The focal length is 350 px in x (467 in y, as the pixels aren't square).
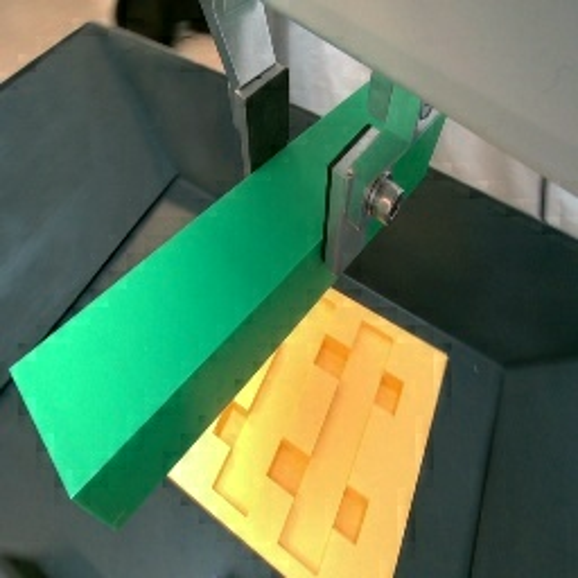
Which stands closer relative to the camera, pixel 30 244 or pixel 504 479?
pixel 504 479

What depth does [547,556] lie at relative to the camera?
12.20 inches

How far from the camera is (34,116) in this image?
0.470 metres

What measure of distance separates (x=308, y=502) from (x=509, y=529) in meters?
0.197

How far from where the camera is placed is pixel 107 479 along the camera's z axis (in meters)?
0.090

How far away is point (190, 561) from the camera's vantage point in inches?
13.99

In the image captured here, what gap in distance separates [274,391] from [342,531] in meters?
0.123

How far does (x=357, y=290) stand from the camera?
49.7 centimetres

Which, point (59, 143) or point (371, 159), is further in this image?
point (59, 143)

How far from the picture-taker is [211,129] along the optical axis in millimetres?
505

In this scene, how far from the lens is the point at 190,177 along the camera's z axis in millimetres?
578

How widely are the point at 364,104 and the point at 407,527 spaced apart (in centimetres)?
33.8

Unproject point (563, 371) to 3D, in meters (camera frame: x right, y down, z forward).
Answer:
(0.310, 0.069, 0.385)

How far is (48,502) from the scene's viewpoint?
1.242 ft

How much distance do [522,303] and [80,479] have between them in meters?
0.437

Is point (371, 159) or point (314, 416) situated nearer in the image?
point (371, 159)

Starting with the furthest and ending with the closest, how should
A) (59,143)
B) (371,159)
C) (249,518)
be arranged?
(59,143) > (249,518) > (371,159)

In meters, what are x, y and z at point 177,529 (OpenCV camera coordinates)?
(-0.111, 0.190, 0.368)

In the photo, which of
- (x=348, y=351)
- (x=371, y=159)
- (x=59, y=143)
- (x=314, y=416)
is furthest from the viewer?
(x=59, y=143)

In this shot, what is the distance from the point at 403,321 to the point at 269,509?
25.9 cm

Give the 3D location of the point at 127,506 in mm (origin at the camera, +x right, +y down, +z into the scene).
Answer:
(-47, 49, 105)

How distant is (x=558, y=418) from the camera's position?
36.4 centimetres

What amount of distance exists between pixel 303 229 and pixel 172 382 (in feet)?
0.196
